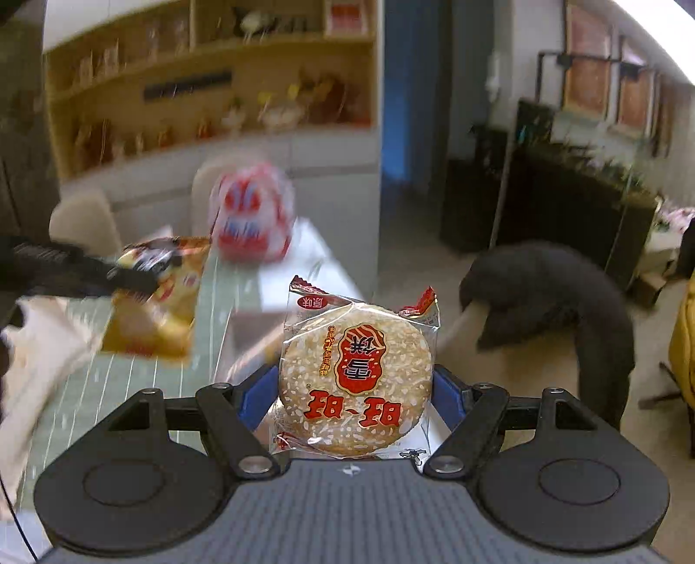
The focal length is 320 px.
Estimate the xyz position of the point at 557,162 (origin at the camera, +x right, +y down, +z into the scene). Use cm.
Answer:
(124.9, -79.5, 156.2)

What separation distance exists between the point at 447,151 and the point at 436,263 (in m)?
1.413

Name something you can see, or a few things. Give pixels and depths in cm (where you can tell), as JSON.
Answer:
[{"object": "printed white bag", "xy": [34, 368]}, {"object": "clear wrapper", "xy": [355, 372]}, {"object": "coat", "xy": [551, 298], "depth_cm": 51.1}]

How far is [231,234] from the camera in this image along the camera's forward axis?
67.7 cm

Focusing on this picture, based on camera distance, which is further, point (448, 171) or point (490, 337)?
point (448, 171)

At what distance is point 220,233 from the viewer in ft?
2.245

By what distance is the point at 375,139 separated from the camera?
145.3 centimetres

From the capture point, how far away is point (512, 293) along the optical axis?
58.4cm

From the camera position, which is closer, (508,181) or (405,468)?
(405,468)

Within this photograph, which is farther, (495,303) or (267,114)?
(267,114)

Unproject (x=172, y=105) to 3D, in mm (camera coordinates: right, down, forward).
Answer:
(-945, -986, 1297)

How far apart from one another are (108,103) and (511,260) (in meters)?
1.978

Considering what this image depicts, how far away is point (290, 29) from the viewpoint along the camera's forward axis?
1189mm

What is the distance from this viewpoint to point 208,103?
135.3cm

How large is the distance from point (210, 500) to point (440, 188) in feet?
11.350

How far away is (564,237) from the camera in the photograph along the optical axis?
5.491ft

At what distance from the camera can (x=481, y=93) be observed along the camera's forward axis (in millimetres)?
2205

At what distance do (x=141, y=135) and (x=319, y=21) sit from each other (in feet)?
3.624
